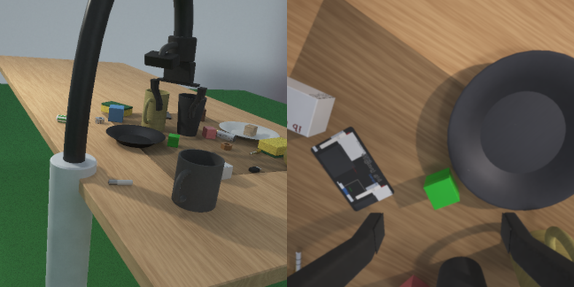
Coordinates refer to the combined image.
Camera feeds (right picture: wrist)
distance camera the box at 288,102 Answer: approximately 0.183 metres
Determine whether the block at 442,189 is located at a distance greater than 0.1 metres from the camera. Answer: yes
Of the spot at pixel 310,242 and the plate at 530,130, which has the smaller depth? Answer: the plate at 530,130
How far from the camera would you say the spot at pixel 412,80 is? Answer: approximately 0.195 metres
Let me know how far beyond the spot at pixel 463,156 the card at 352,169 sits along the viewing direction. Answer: approximately 0.031 metres
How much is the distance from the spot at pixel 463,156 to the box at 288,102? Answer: approximately 0.162 metres
